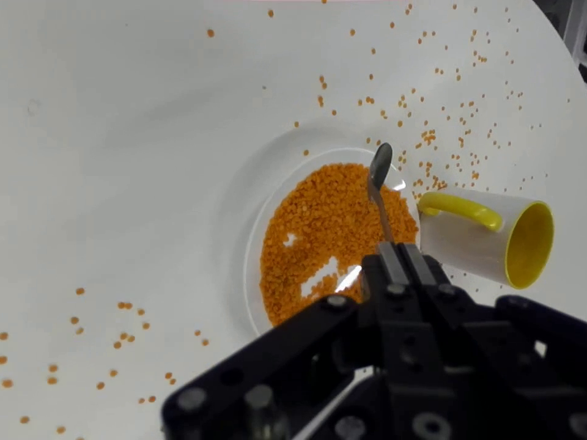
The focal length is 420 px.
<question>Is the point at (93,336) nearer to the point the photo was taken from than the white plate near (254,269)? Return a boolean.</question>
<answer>True</answer>
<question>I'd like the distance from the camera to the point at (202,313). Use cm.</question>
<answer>About 30.2 centimetres.</answer>
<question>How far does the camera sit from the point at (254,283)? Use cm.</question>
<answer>About 32.1 centimetres.</answer>
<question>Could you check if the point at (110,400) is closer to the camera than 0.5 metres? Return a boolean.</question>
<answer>True</answer>
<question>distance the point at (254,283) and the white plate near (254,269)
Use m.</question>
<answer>About 0.011 metres.</answer>
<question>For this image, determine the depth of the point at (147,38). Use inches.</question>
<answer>About 9.9 inches.</answer>
